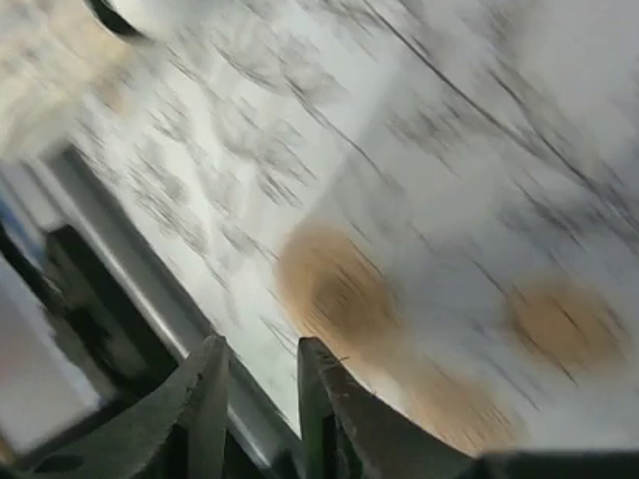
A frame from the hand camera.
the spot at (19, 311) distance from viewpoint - 33.1 cm
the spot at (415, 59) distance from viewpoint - 11.2 cm
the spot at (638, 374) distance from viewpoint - 10.7 cm
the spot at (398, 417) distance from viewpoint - 9.5 cm
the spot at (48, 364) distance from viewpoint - 33.4 cm
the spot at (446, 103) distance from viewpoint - 11.1 cm
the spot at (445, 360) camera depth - 13.5 cm
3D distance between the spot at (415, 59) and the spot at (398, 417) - 6.2 cm
